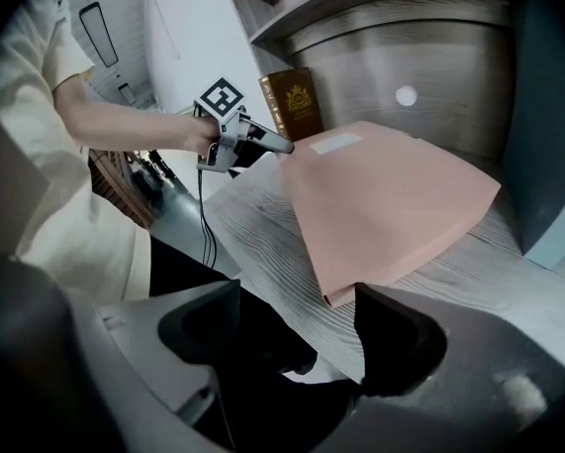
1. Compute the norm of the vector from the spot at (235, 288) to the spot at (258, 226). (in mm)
181 mm
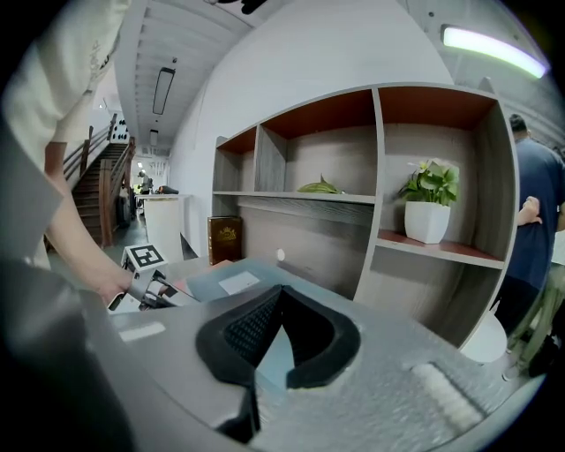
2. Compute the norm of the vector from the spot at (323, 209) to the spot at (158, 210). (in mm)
1178 mm
